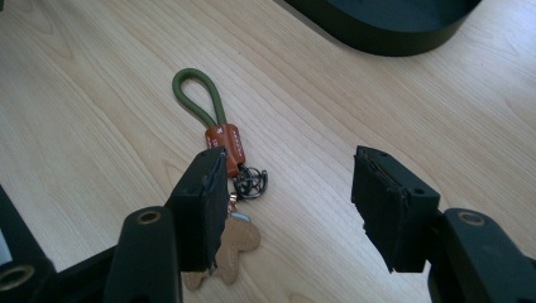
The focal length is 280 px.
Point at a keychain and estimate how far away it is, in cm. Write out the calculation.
Pixel: (250, 179)
Edge pixels: (206, 142), (233, 125)
Span in the image = sqrt((233 - 206)^2 + (142 - 125)^2) = 32 px
Real span ≈ 2.4 cm
Depth = focal length * real span / span in the image = 280 * 2.4 / 32 = 21.0 cm
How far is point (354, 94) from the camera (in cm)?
22.8
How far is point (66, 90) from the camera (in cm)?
23.4
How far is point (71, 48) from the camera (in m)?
0.250
